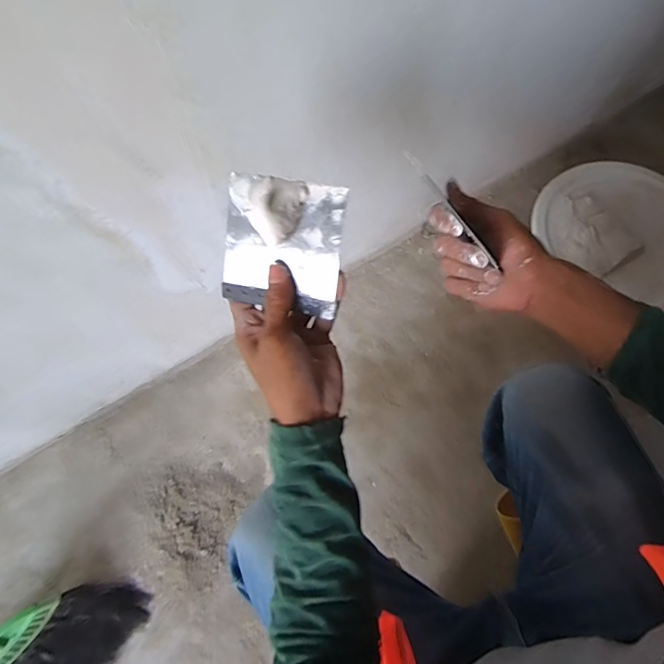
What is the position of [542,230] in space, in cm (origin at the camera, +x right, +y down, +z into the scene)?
(35.6, -17.1, 75.2)

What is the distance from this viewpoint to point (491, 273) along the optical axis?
41.6 centimetres

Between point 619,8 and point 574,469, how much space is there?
2.526 feet

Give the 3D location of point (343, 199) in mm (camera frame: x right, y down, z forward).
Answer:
(8, -100, 337)

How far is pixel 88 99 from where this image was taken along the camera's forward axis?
0.35 meters

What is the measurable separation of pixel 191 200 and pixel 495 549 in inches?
29.39

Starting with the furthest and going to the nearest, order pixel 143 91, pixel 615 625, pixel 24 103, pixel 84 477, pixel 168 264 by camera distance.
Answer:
pixel 84 477, pixel 168 264, pixel 615 625, pixel 143 91, pixel 24 103

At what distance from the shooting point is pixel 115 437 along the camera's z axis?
822 millimetres

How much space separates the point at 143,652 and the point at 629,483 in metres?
0.75

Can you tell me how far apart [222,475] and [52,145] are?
1.986 feet

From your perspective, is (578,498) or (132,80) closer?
(132,80)

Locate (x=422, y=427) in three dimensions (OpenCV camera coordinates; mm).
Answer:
(171, 181, 842)

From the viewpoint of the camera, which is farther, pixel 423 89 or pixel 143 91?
pixel 423 89

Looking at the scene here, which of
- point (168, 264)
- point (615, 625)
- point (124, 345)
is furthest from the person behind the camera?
point (124, 345)

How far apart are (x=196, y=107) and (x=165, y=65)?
5.2 cm

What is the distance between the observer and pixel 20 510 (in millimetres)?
748

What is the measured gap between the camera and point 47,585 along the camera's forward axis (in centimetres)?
73.1

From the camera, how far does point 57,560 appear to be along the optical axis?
0.74m

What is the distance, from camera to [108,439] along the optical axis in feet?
2.69

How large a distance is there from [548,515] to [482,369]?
41.6 cm

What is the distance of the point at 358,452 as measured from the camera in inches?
31.91

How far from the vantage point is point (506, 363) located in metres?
0.86

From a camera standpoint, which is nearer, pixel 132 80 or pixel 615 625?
pixel 132 80
